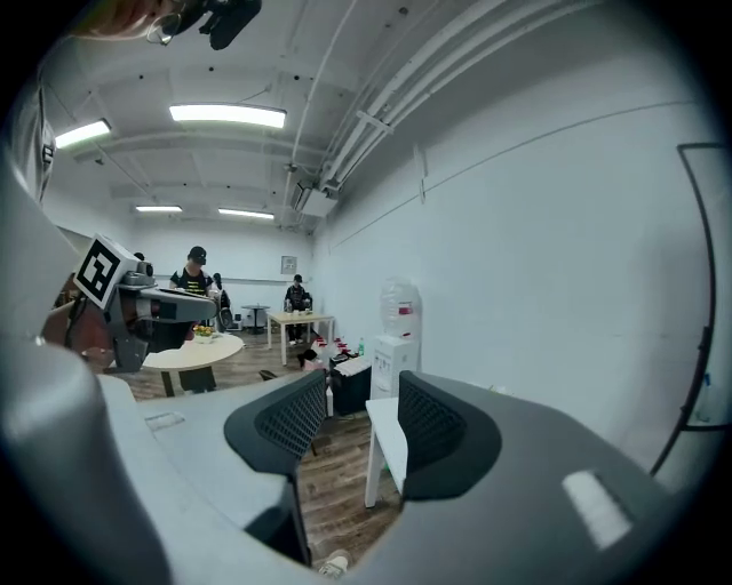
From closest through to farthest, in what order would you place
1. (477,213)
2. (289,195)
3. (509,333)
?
1. (509,333)
2. (477,213)
3. (289,195)

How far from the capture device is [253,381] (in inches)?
74.56

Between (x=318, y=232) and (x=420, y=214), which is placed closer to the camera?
(x=420, y=214)

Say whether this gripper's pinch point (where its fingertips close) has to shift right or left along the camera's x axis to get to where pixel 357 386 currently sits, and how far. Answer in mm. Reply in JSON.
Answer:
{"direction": "left", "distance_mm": 61}

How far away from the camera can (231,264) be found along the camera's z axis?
3.809m

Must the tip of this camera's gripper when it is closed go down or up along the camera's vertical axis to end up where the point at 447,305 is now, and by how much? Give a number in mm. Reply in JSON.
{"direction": "down", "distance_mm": 62}

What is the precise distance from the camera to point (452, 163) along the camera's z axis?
1.088 meters

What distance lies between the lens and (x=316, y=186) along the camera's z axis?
2.525 m

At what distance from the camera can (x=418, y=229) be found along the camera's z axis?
1.442 metres

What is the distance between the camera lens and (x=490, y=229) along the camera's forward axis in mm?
891

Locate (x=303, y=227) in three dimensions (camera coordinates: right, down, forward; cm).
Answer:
(-175.1, -178.1, 467.6)

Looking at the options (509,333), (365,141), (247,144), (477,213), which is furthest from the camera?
(247,144)

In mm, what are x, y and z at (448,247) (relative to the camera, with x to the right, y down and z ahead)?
(615, -309, 1168)

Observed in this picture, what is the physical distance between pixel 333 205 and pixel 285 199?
96.1 cm

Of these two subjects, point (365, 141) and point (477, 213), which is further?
point (365, 141)

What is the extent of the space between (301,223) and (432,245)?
4054mm

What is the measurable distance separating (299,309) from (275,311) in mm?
1494

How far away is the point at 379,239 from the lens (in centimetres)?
197.6

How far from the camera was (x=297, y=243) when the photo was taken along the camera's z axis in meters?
4.733

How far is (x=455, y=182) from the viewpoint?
107.9 centimetres

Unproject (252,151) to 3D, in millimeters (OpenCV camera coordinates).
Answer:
(-1642, -2027, 1856)

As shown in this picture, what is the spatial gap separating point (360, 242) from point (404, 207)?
3.019 ft

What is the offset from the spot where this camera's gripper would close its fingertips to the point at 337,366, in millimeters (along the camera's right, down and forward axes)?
(-247, 683, 1461)

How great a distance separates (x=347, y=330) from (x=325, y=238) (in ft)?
7.558

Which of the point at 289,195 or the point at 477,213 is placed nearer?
the point at 477,213

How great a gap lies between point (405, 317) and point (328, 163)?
7.192 ft

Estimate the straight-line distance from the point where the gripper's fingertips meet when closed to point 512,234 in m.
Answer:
1.130
